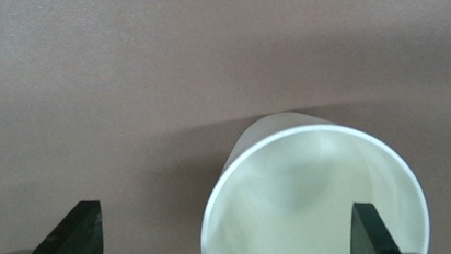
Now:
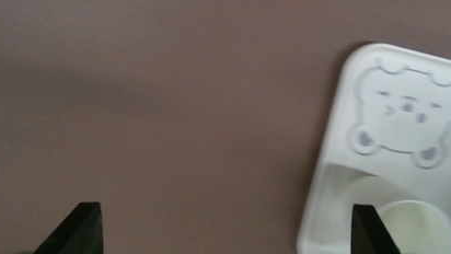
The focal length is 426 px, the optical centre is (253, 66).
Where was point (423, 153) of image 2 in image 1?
out of view
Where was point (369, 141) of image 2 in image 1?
out of view
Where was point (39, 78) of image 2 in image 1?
out of view
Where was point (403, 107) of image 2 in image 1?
out of view
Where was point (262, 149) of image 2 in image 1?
out of view
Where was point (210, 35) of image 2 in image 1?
out of view
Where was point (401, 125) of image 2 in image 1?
out of view
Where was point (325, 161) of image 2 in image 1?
out of view
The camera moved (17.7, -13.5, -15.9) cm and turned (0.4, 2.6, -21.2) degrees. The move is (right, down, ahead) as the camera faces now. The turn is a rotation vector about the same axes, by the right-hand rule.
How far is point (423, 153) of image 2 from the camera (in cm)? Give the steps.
In image 1: out of view, so can't triangulate
Depth: about 39.3 cm
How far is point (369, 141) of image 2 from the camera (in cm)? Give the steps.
In image 1: out of view, so can't triangulate
Depth: about 38.8 cm
